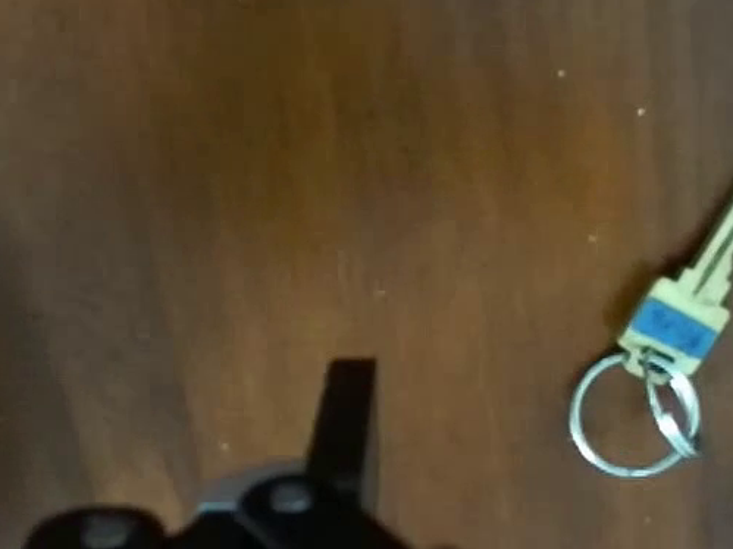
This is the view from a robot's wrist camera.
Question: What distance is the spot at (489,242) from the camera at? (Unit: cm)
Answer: ~19.8 cm.

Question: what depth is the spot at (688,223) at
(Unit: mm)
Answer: ~202 mm.

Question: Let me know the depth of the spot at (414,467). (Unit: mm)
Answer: ~213 mm.

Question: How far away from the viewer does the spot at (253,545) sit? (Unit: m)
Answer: ~0.115 m.

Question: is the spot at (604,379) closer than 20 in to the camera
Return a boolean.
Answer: True

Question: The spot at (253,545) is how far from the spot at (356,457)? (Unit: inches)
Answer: ~0.8 in.

